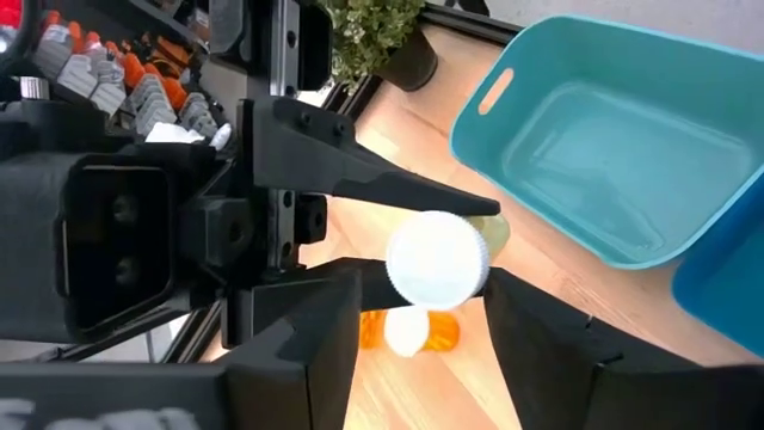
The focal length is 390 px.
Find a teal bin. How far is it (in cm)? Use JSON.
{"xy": [621, 155], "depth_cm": 32.2}
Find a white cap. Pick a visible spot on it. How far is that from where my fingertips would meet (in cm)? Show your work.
Where the fingertips would meet: at (420, 283), depth ≈ 10.9 cm
White cap: at (436, 258), depth ≈ 9.8 cm
Forward = object depth − fingertip depth = 9.8 − 10.9 = -1.1 cm
Right of the fingertips ≈ 0.3 cm
Down from the fingertips ≈ -0.8 cm
Distance = √(forward² + right² + down²) = √((-1.1)² + 0.3² + (-0.8)²) = 1.4 cm
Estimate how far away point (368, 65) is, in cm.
40.1
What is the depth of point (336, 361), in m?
0.075
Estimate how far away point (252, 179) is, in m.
0.142
